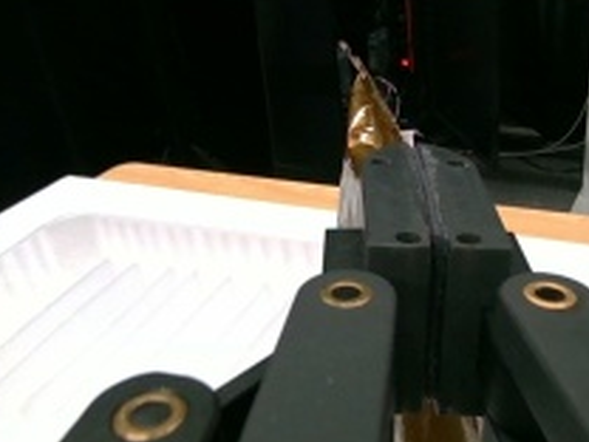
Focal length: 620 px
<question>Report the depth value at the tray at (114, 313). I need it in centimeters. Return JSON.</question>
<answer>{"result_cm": 41.7}</answer>
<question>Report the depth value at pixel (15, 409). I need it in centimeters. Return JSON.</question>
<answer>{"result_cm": 35.1}</answer>
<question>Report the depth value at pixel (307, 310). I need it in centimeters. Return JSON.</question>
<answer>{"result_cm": 7.1}</answer>
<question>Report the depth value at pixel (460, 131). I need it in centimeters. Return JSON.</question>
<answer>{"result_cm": 193.8}</answer>
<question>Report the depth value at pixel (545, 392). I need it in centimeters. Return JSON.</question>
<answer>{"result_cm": 6.0}</answer>
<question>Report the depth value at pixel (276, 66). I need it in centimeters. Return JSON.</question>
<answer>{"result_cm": 159.6}</answer>
